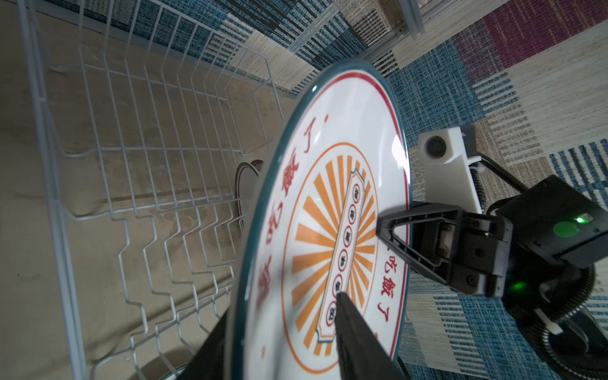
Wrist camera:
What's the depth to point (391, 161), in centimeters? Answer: About 19.0 centimeters
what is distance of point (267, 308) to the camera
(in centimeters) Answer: About 8.0 centimeters
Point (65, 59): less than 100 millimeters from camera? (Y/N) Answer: N
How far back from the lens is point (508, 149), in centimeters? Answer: About 50.1 centimeters
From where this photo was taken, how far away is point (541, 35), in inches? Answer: About 18.0 inches
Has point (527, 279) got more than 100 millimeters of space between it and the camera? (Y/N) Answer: Y
